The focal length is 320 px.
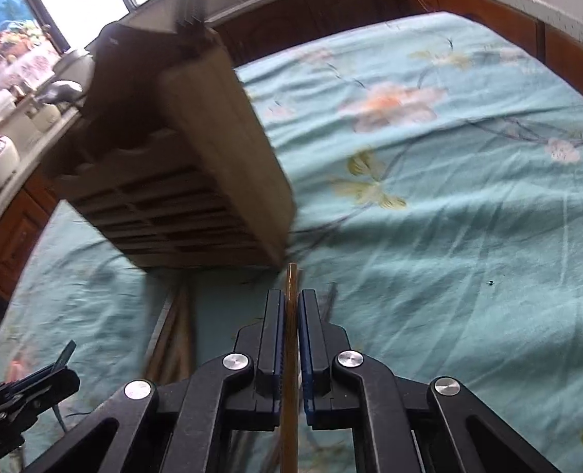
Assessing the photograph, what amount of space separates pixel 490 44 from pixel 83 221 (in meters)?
0.60

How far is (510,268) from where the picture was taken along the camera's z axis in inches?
5.66

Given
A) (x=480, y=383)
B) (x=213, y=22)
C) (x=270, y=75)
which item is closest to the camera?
(x=480, y=383)

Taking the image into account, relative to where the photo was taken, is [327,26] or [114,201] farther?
[327,26]

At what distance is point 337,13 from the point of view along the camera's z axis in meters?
1.01

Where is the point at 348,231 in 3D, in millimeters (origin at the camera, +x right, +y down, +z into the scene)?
(37, -3, 204)

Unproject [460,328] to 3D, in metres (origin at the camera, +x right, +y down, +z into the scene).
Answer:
(0.084, 0.047, 0.139)

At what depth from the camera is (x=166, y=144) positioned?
0.443 feet

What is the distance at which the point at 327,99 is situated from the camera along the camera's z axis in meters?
0.32

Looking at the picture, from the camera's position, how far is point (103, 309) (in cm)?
24.9

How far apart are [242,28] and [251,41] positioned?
0.226 ft

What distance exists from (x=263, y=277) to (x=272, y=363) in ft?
0.42

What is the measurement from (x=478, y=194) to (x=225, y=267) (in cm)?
18.2

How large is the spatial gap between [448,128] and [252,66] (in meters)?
0.38

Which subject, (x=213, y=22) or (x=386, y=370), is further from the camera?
(x=213, y=22)

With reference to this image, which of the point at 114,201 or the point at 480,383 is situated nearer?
the point at 480,383

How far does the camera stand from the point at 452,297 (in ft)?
0.49

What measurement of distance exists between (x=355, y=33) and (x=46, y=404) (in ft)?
1.96

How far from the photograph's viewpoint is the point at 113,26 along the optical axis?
145 millimetres

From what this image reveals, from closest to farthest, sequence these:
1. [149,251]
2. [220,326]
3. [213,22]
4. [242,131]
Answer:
1. [242,131]
2. [220,326]
3. [149,251]
4. [213,22]

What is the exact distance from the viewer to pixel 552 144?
172 mm

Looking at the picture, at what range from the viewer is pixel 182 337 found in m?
0.20

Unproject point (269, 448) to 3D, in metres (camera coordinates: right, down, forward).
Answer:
(-0.011, 0.109, 0.136)
